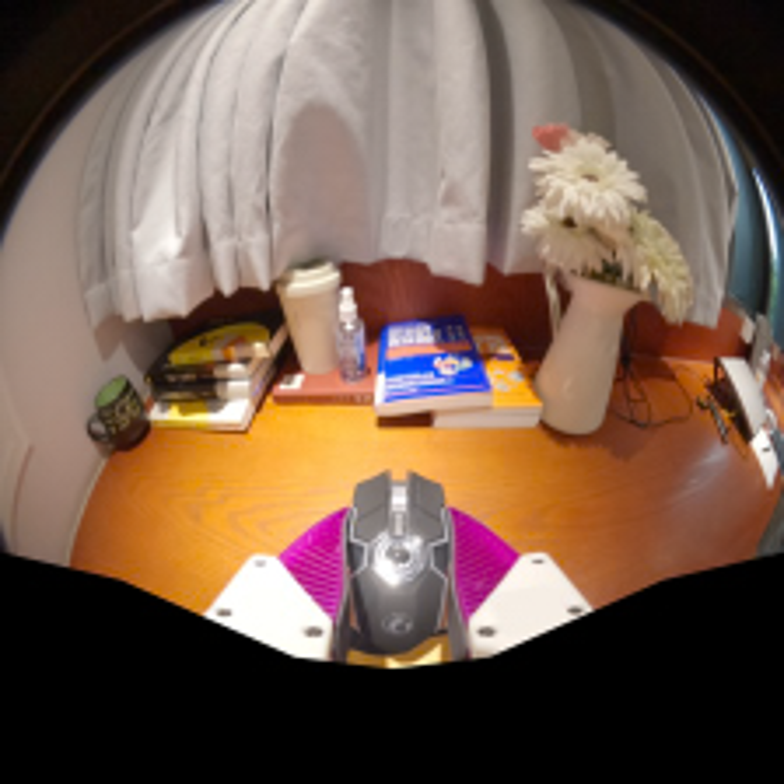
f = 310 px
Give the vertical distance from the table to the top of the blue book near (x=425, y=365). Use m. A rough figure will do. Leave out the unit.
0.06
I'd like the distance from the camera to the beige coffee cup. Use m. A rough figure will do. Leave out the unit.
0.37
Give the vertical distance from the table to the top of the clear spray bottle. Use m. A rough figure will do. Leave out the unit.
0.16
